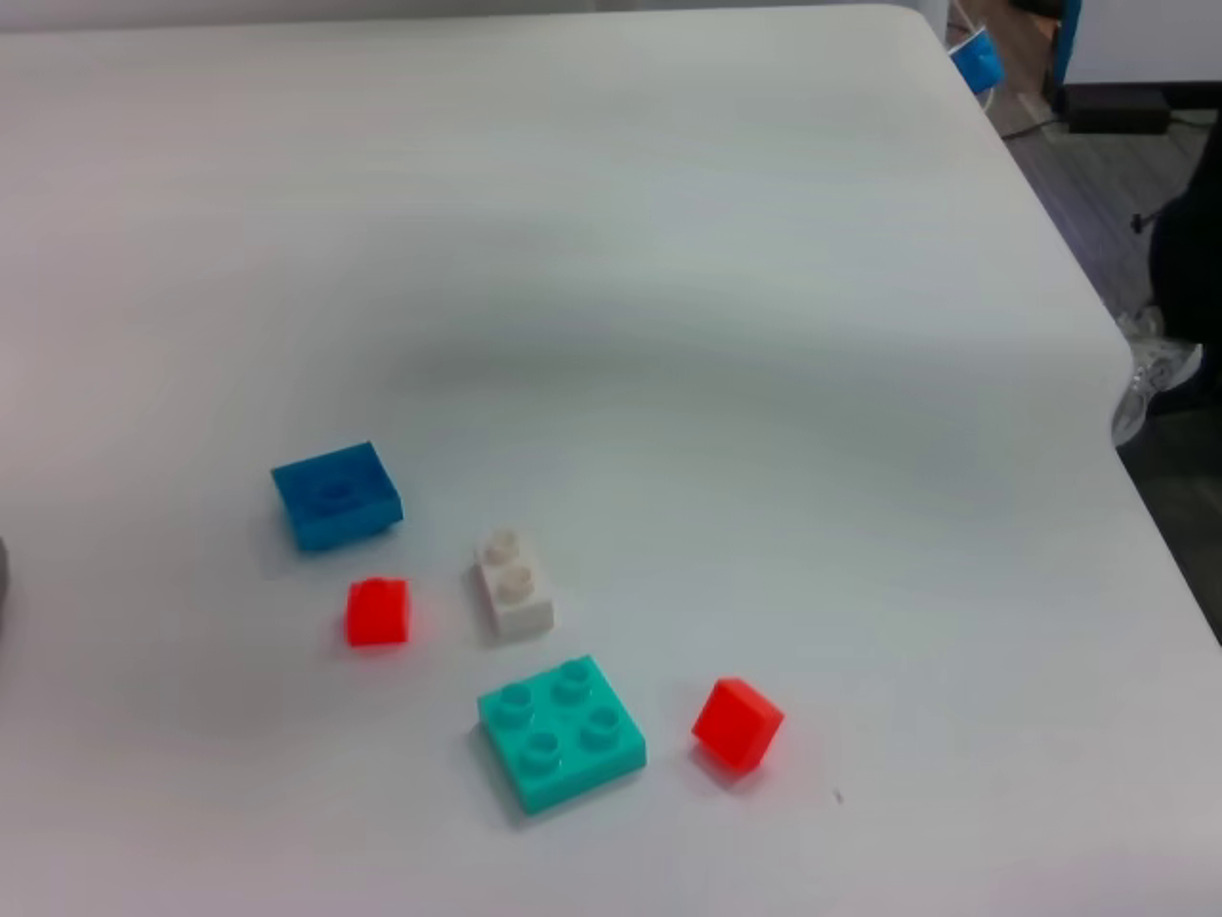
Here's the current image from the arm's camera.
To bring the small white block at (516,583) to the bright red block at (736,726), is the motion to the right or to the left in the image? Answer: right
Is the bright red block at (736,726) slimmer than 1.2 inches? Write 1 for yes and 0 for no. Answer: 1
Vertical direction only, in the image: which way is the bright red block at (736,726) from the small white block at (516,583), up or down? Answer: down
